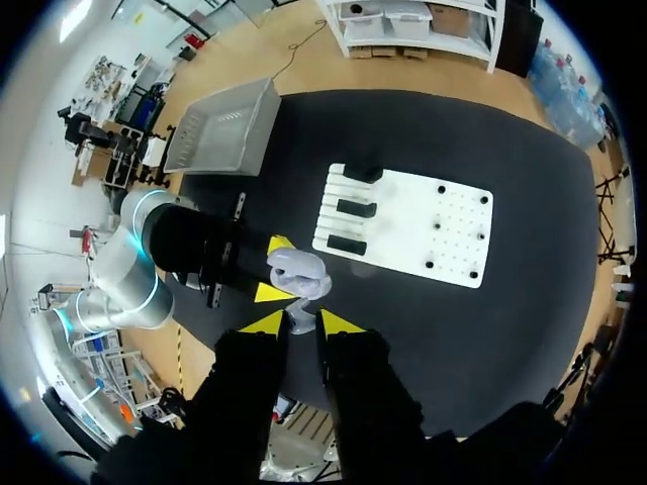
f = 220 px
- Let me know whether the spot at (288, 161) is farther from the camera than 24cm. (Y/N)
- Y
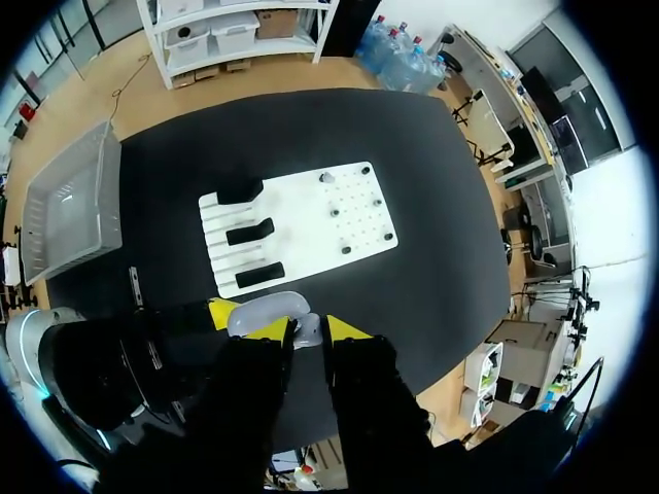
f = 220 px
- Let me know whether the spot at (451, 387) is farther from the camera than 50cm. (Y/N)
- Y
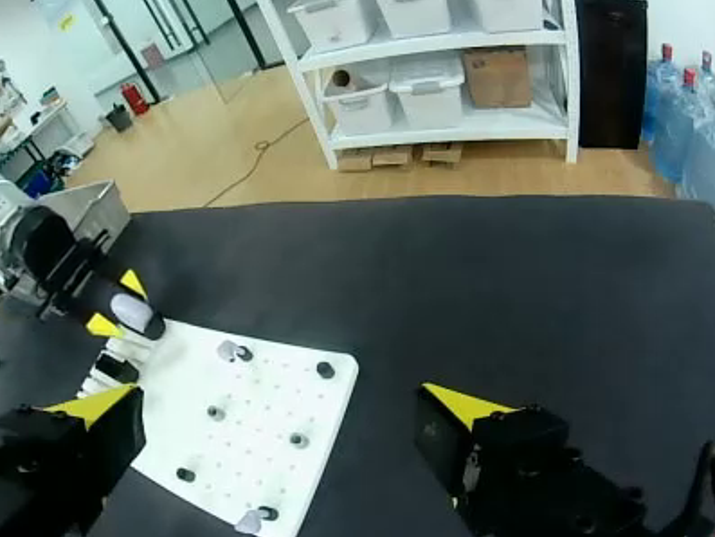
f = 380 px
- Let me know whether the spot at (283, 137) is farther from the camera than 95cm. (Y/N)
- Y
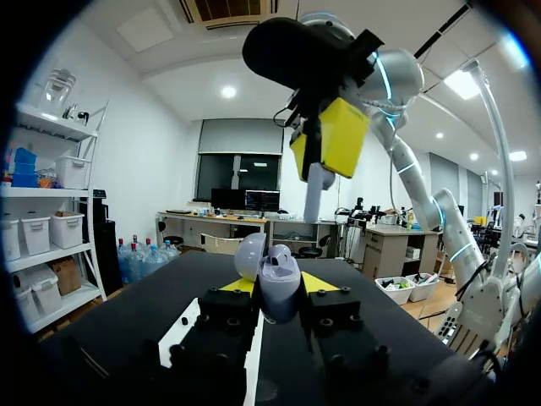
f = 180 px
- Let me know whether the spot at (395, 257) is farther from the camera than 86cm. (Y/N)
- Y
